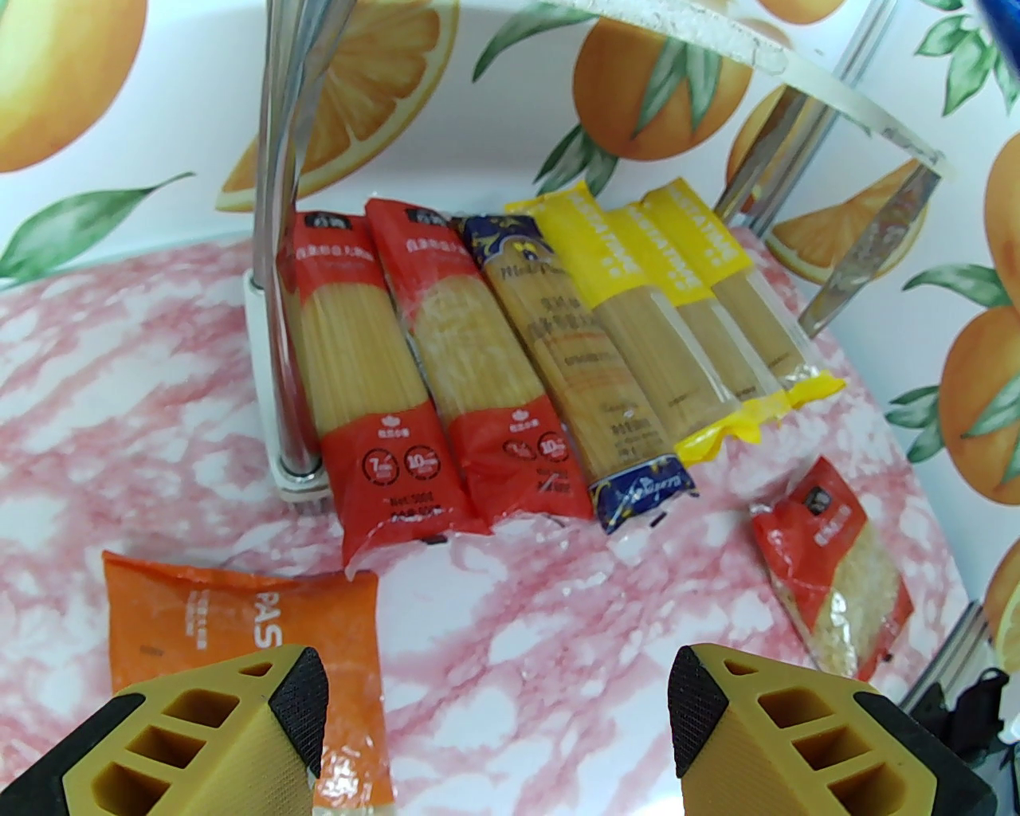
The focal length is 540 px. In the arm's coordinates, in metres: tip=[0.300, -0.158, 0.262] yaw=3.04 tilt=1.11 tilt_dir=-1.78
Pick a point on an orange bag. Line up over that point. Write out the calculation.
Orange bag: at (200, 630)
Where the gripper would land: (384, 717)
Error right in the picture ≈ -0.112 m
Error up in the picture ≈ 0.034 m
Picture right, in the arm's axes = (cos(yaw), sin(yaw)) = (cos(3.04), sin(3.04)) = (-0.995, 0.101)
Picture up, in the arm's axes = (-sin(yaw), cos(yaw)) = (-0.101, -0.995)
Move = error right × picture right + error up × picture up = -0.112 × (-0.995, 0.101) + 0.034 × (-0.101, -0.995) = (0.108, -0.045) m
Goal = tip + move = (0.300, -0.158) + (0.108, -0.045) = (0.408, -0.203) m
Distance to move = √(0.108² + (-0.045)²) = 0.117 m
Lined up to begin with (within 0.02 m)? 0.117 ≥ 0.02, so no
